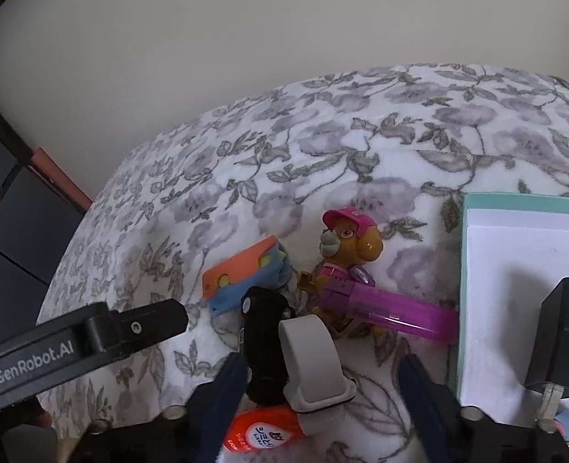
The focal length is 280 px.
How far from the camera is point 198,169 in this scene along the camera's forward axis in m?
0.395

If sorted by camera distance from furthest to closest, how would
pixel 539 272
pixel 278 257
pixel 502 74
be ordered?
pixel 502 74, pixel 278 257, pixel 539 272

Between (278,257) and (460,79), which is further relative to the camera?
(460,79)

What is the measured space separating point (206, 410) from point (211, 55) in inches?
23.38

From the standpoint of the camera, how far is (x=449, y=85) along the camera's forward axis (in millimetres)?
270

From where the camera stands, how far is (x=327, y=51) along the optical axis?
394mm

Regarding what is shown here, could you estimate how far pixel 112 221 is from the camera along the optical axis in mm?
478

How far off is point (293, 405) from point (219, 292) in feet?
0.358

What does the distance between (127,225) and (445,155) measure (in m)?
0.454

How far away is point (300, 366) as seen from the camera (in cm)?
11.1

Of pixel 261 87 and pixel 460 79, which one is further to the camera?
pixel 261 87

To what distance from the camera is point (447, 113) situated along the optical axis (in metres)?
0.239

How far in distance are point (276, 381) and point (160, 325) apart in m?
0.072

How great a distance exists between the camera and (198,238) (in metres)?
0.287

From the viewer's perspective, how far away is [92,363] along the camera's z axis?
0.232 ft

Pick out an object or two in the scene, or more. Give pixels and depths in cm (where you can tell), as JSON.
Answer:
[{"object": "orange-and-blue block", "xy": [246, 275], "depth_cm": 19.8}, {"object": "black toy car", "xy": [265, 334], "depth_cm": 15.7}, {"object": "teal-rimmed white tray", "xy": [467, 280]}, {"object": "red tube", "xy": [260, 433], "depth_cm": 12.4}, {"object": "black charger", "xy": [566, 334]}, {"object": "purple translucent stick", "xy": [387, 312], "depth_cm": 13.2}]

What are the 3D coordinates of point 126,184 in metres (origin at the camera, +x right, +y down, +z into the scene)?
(-0.364, -0.121, 0.571)

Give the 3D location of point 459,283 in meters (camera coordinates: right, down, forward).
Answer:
(0.104, 0.028, 0.143)
